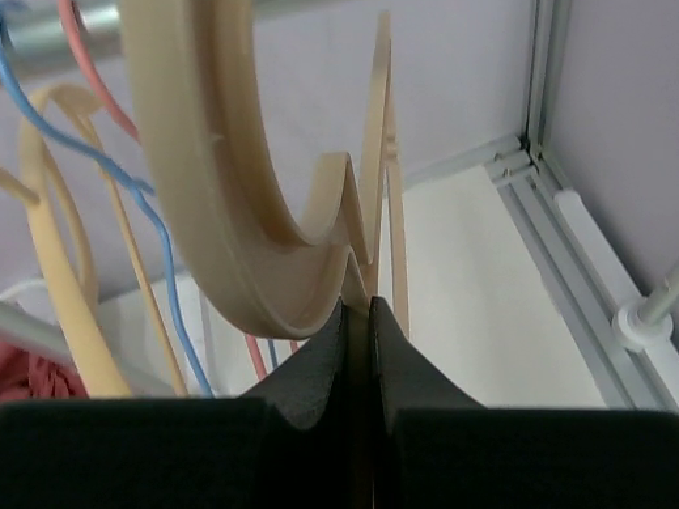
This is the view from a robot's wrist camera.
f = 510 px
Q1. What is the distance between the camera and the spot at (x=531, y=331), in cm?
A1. 57.9 cm

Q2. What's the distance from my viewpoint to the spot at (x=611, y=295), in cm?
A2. 56.8 cm

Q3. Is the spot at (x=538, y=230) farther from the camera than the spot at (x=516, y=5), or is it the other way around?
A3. The spot at (x=538, y=230)

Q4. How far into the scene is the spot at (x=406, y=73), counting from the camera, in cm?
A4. 56.4 cm

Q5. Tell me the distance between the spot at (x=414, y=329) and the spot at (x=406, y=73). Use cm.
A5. 29.7 cm

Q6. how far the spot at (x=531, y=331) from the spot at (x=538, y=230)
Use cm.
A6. 13.9 cm

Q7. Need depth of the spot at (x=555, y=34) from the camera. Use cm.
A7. 54.6 cm

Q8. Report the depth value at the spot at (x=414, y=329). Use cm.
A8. 61.6 cm

